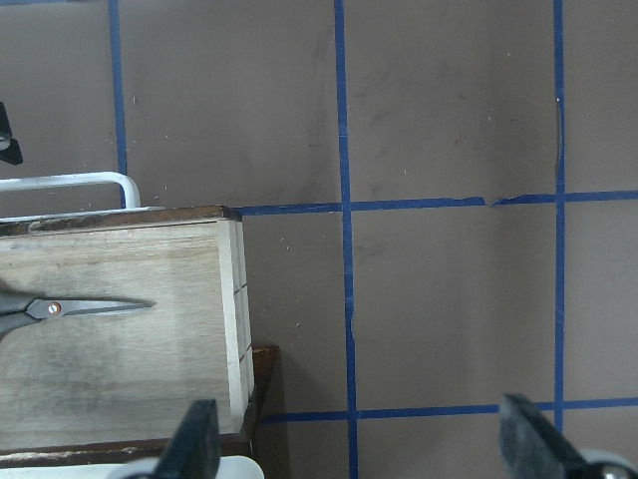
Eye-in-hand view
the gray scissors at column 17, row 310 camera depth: 15.3 inches
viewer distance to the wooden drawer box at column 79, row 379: 15.6 inches
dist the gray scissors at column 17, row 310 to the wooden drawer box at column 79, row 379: 3.0 inches
